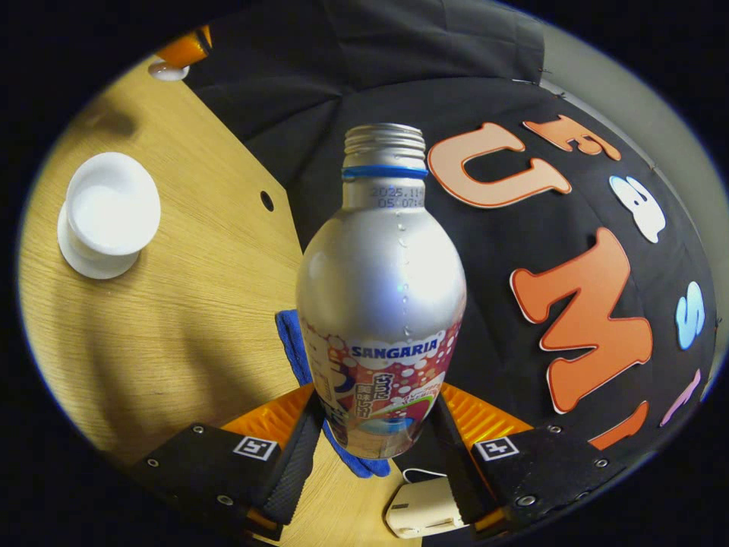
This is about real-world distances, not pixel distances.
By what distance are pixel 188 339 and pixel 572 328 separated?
1.762ft

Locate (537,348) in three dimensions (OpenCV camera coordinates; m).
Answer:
(0.291, 0.142, 0.315)

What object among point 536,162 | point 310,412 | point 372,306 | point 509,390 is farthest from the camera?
point 536,162

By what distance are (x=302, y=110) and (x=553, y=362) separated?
885 millimetres

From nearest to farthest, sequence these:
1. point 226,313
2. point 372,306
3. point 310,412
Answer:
point 372,306 < point 310,412 < point 226,313

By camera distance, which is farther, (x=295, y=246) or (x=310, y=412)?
(x=295, y=246)

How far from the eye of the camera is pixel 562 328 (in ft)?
0.99

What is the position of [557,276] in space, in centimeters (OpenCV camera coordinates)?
(34.2, 0.4, 33.0)

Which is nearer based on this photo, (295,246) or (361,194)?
(361,194)

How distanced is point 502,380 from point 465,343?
4.12 inches

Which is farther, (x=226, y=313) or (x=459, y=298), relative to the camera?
(x=226, y=313)

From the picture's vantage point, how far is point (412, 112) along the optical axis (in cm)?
46.9

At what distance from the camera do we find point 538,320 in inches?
12.79

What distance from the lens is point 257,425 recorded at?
82 mm

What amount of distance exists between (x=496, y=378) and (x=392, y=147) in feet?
1.38

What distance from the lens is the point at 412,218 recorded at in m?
0.08

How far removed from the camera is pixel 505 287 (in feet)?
1.21

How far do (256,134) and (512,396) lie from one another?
37.57 inches

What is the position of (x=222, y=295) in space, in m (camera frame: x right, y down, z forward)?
(-0.165, 0.028, 0.247)

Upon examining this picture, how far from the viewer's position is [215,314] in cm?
22.2

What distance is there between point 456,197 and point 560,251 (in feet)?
0.80

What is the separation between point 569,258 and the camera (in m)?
0.33

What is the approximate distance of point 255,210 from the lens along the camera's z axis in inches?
15.90
